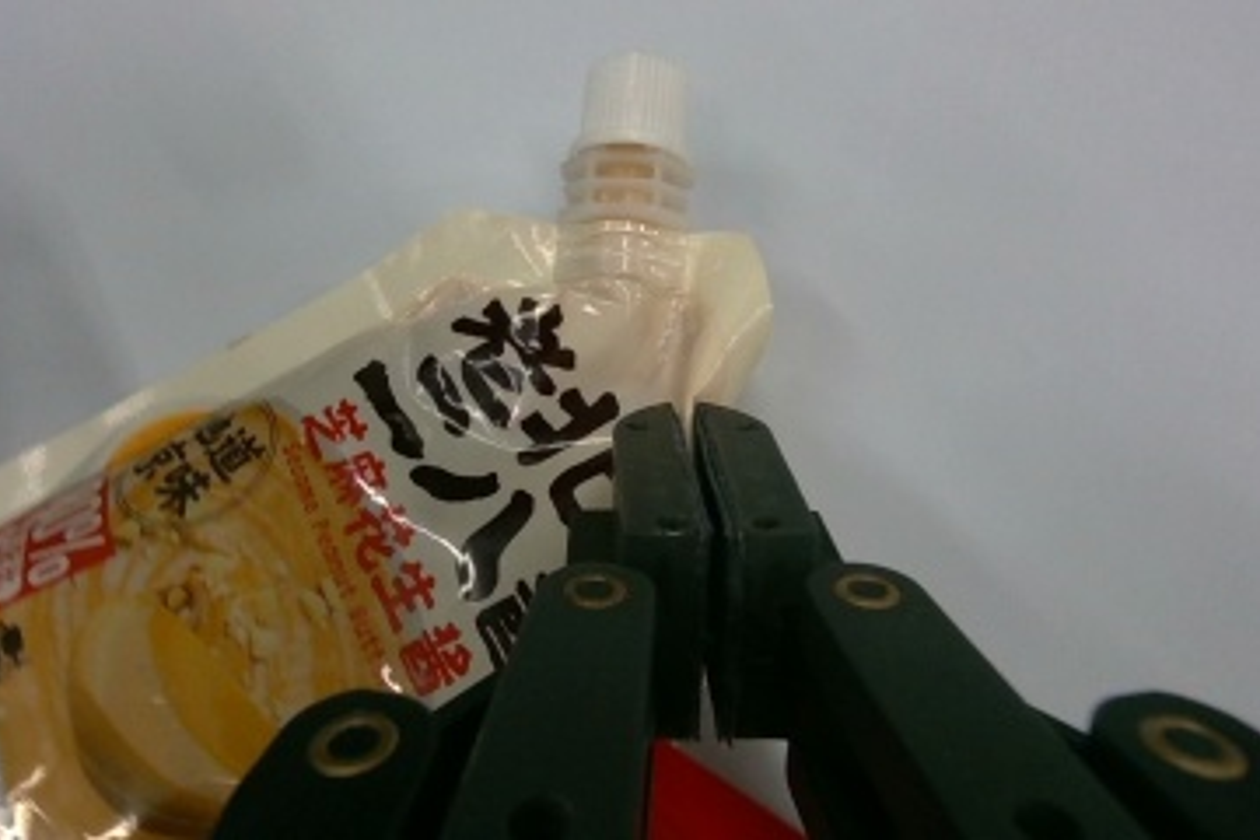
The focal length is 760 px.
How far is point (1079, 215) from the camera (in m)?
0.140
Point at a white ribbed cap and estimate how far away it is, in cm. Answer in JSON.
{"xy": [638, 82], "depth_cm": 9.6}
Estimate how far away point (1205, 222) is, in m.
0.138
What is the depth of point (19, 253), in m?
0.150
